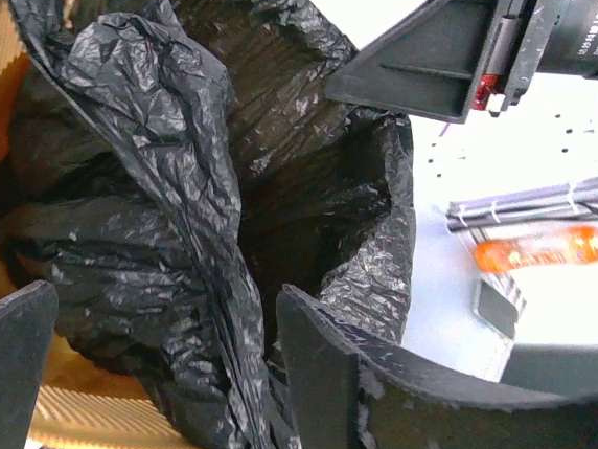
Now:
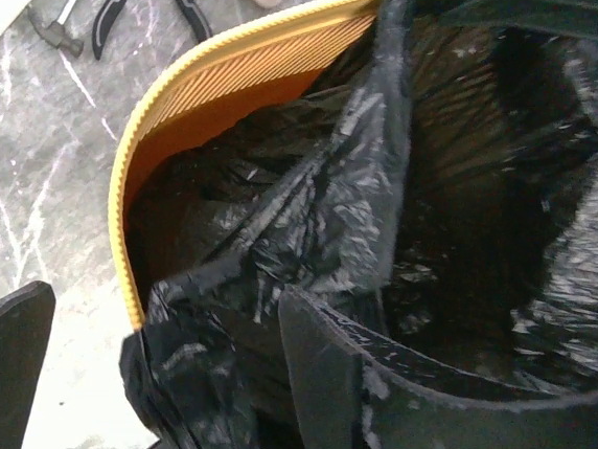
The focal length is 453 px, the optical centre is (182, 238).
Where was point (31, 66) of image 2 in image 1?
out of view
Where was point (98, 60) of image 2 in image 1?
out of view
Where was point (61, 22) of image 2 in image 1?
out of view
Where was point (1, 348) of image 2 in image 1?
on the gripper
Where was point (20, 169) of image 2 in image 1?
out of view
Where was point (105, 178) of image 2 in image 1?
out of view
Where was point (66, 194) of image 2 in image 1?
out of view
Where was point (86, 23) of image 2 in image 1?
out of view
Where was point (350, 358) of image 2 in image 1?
on the gripper
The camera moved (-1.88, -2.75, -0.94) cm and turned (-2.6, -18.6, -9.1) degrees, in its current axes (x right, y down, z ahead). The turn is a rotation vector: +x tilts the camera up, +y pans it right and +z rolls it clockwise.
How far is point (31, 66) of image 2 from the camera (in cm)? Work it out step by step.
In image 1: out of view, so can't triangulate
Depth ≈ 45.9 cm
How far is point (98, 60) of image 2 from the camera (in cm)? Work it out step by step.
In image 1: out of view, so can't triangulate
Depth ≈ 47.1 cm
